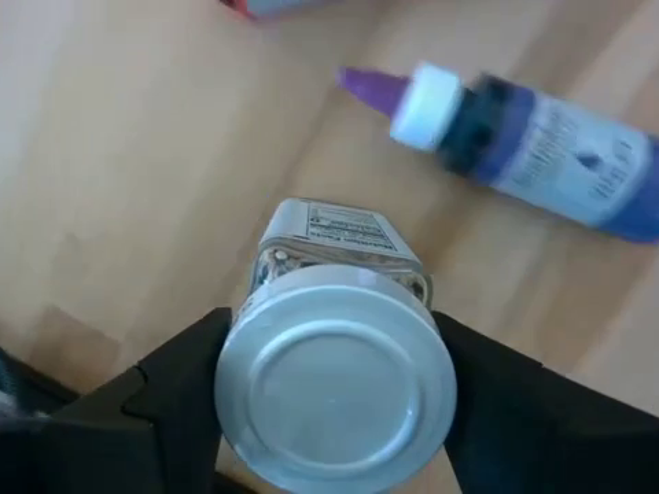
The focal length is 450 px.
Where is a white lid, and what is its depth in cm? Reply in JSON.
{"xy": [337, 383], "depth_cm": 7.7}
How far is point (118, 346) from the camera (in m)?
0.173
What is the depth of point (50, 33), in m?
0.161
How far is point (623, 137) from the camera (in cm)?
12.2
